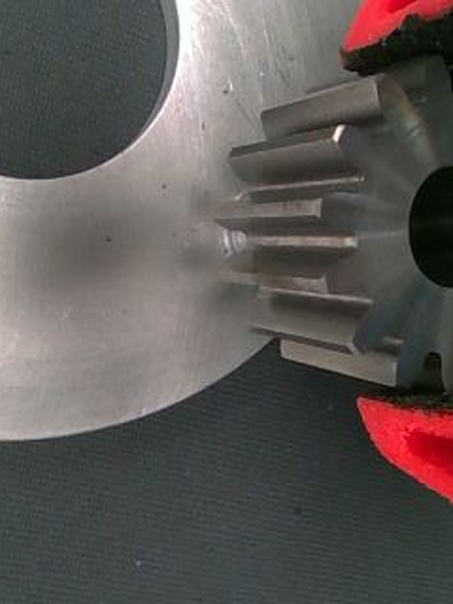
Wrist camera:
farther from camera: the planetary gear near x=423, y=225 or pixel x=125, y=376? pixel x=125, y=376
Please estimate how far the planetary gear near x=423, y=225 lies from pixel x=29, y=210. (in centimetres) 6.2
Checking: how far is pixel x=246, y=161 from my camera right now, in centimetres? 10.0
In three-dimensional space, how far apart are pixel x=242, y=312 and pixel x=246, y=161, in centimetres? 3.9
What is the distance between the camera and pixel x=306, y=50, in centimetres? 13.3
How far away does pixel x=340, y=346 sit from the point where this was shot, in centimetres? 8.6
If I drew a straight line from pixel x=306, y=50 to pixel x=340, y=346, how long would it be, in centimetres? 6.9
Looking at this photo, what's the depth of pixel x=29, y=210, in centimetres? 11.7
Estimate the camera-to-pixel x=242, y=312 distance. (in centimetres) 13.3
